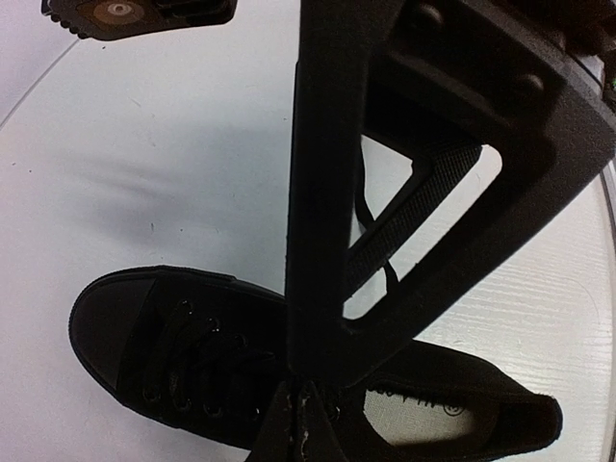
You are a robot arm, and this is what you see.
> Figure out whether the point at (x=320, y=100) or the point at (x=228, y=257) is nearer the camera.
the point at (x=320, y=100)
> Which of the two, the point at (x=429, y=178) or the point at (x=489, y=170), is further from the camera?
the point at (x=489, y=170)
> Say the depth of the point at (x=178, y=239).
about 21.4 cm
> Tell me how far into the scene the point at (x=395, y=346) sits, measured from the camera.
about 6.7 cm
